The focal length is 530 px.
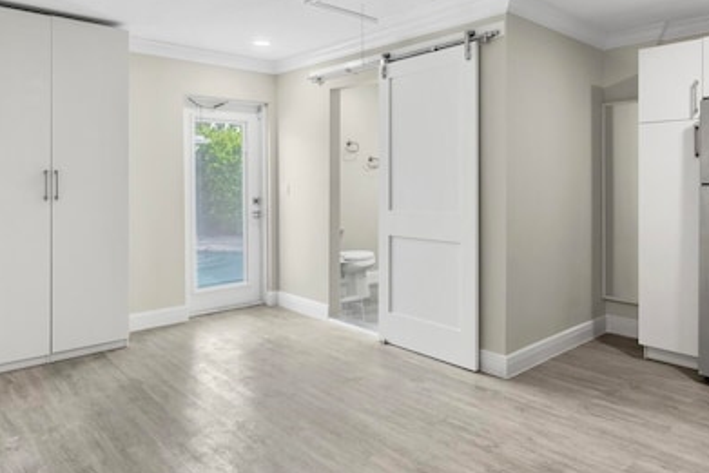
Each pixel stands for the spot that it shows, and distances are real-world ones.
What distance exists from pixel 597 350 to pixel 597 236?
937 mm

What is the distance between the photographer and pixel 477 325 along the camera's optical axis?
12.1 feet

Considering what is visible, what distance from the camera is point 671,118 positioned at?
3528 millimetres

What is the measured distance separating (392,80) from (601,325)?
2.70 meters

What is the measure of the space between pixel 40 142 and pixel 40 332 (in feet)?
4.38

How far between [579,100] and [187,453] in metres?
3.60

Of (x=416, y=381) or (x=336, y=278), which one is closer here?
(x=416, y=381)

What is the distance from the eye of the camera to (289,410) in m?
3.17

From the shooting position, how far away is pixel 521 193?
11.8 feet

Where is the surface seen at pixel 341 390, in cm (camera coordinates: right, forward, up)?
(-7, 345, -95)

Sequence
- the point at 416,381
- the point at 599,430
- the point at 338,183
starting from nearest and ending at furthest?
the point at 599,430
the point at 416,381
the point at 338,183

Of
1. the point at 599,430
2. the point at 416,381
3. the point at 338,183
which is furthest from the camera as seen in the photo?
the point at 338,183

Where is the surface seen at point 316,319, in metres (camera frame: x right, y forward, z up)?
(-0.35, 5.14, -0.76)

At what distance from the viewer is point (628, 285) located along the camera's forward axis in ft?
14.6

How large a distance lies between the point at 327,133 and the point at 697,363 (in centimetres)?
342

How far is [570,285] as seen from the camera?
13.6ft

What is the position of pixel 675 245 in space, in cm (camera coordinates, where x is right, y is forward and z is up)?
(223, 364, -5)

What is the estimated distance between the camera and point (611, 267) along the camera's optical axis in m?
4.51

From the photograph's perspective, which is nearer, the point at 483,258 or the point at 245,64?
the point at 483,258

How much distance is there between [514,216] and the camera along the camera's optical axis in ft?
11.6

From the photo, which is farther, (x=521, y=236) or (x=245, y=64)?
(x=245, y=64)

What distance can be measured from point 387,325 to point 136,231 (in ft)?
7.63

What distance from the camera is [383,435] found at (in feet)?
9.35
